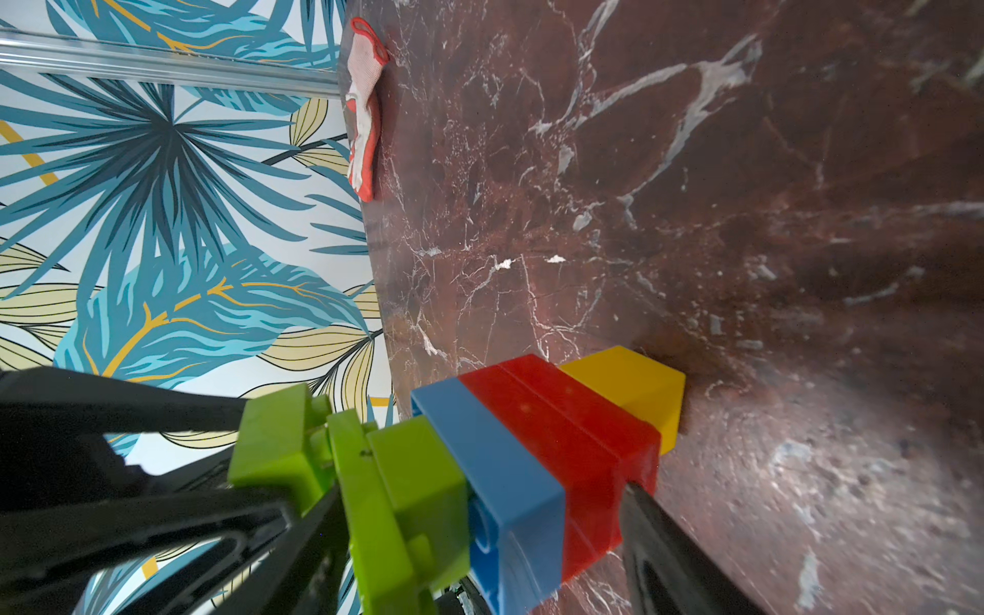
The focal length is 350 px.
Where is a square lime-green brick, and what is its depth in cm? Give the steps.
Position in the image: (282, 453)
Opposite edges: (278, 486), (304, 384)
Span in pixels = √((304 − 278)² + (486 − 384)²) = 105 px
Real span ≈ 3.1 cm
Depth = focal length × real span ÷ span in pixels = 350 × 3.1 ÷ 105 = 10.3 cm
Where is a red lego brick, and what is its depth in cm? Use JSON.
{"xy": [579, 462], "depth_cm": 9.4}
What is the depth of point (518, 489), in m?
0.09
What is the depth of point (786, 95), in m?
0.10
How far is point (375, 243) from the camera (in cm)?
55.4
